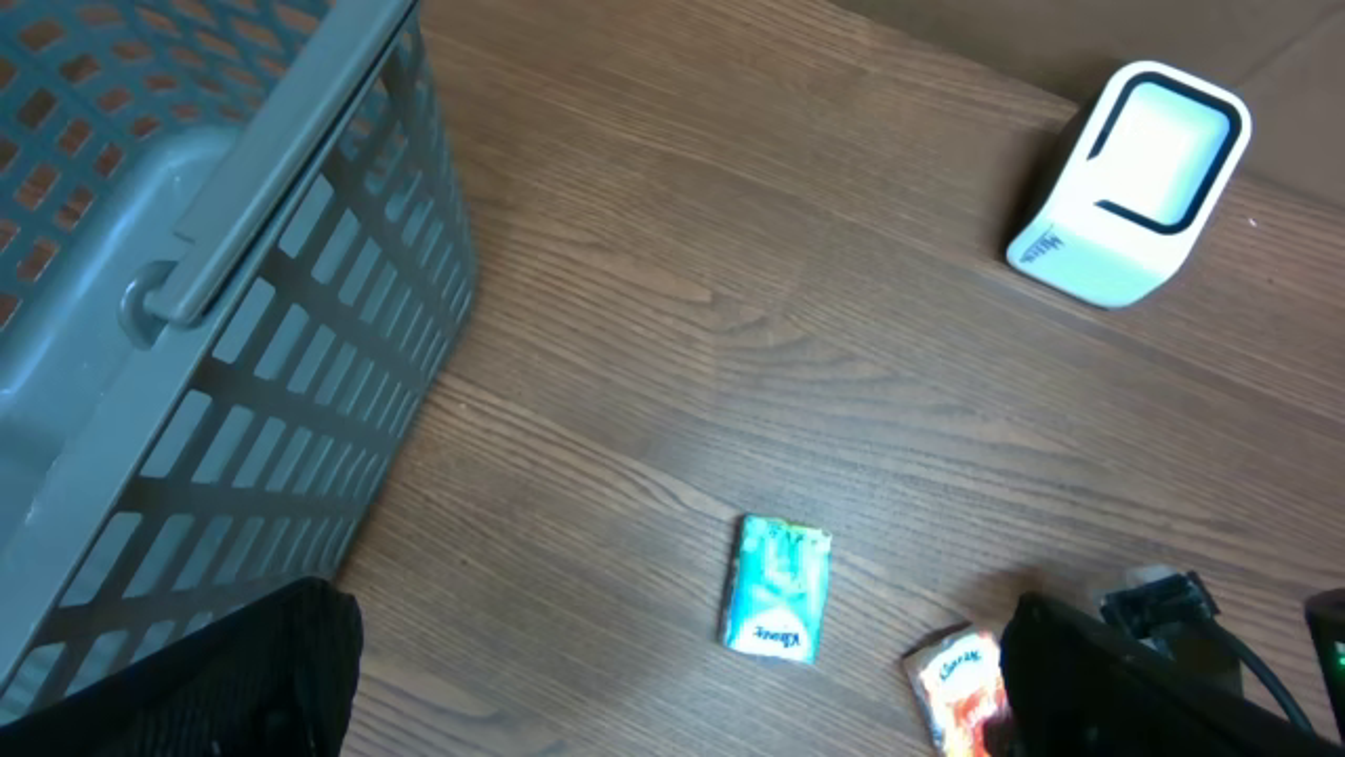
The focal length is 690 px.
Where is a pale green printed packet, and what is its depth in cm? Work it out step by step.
Location: (782, 566)
Opposite edges: (768, 654), (788, 521)
Size in the image = √((788 − 768)² + (654 − 521)²) = 134 px
Physical size ≈ 7.4 cm
Depth = focal length × physical size / size in the image = 690 × 7.4 / 134 = 38.1 cm
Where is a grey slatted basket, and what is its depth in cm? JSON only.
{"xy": [240, 261], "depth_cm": 16.2}
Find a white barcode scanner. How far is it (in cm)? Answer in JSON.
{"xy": [1156, 144], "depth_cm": 40.8}
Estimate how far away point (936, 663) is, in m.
0.38
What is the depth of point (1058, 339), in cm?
45.8
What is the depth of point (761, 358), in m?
0.45
